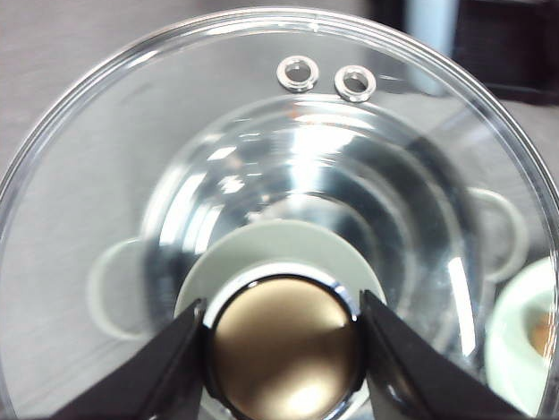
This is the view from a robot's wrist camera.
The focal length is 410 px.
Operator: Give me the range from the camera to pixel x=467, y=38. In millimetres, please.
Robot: 460
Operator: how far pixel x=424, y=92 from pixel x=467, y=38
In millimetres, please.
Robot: 349
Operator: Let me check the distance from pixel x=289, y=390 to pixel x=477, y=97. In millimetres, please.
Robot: 151
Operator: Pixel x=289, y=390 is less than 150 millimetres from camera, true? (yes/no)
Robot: yes
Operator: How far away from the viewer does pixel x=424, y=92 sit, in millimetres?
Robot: 179
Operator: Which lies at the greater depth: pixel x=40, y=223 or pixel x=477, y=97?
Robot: pixel x=40, y=223
